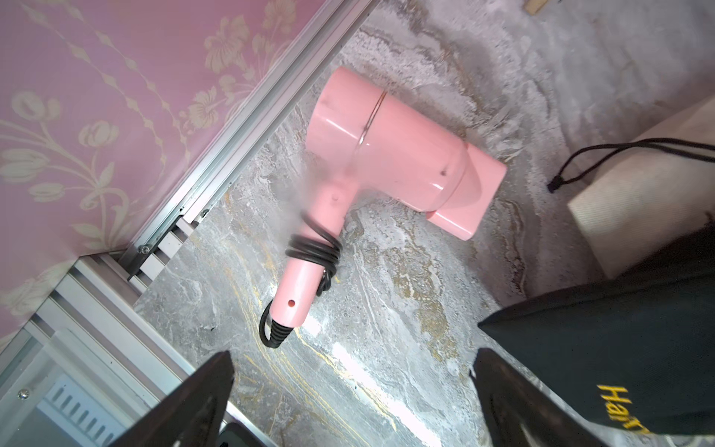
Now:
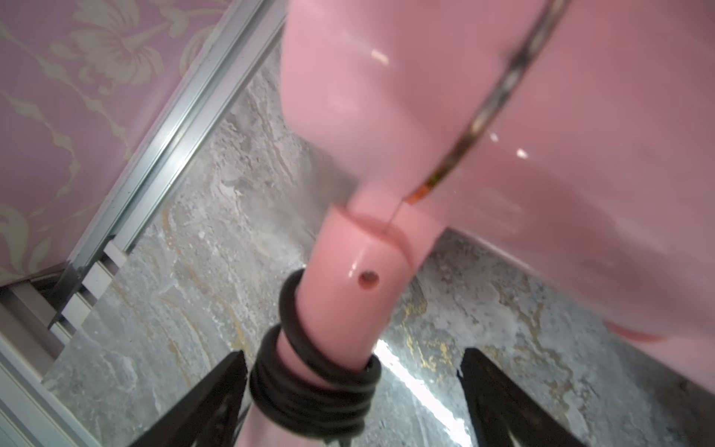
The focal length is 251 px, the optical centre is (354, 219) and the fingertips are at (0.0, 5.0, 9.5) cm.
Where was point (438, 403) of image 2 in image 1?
[373, 281]
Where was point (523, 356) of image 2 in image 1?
[409, 251]
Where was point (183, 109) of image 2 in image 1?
[223, 141]
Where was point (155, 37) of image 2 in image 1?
[219, 105]
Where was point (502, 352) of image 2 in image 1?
[399, 250]
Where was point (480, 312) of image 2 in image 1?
[388, 231]
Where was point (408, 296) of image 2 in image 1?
[355, 227]
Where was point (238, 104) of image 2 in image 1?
[270, 139]
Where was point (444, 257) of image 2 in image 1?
[370, 206]
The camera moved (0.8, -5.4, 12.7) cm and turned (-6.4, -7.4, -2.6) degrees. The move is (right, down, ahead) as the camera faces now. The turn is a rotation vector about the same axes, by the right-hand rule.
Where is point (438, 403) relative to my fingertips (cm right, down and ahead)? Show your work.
Same point in image 1: (373, 281)
Lens distortion: small
Corrected for the turn = (373, 281) rotated by (6.4, 7.4, 2.6) degrees = (403, 254)
Shift in y = 254 - 403 = -149 px
Pixels from centre = 254 - 219 = 35 px
Depth = (focal length × move down - pixels from centre × move ahead) / shift = (251 × (-5.4) - 35 × 12.7) / (-149) = (-1355.4 - 444.5) / (-149) = -1799.9 / (-149) = 12.1 cm
Right of the camera ≈ 4.0 cm
Down from the camera ≈ 8.3 cm
Offset = (right, down, depth) - fingertips = (4.0, 8.3, 12.1) - (0.0, 5.0, 9.5) = (4.0, 3.3, 2.6) cm
If I closed now, would that point be between the fingertips? no
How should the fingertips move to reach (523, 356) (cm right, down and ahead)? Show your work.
Same point in image 1: (409, 251)
Lens distortion: small
Corrected for the turn = (409, 251) rotated by (6.4, 7.4, 2.6) degrees = (443, 227)
Shift in y = 227 - 356 = -129 px
Pixels from centre = 227 - 219 = 8 px
Depth = (focal length × move down - pixels from centre × move ahead) / shift = (251 × (-5.4) - 8 × 12.7) / (-129) = (-1355.4 - 101.6) / (-129) = -1457 / (-129) = 11.3 cm
Right of the camera ≈ 7.6 cm
Down from the camera ≈ 5.8 cm
Offset = (right, down, depth) - fingertips = (7.6, 5.8, 11.3) - (0.0, 5.0, 9.5) = (7.6, 0.8, 1.8) cm
If I closed now, would that point be between the fingertips? no
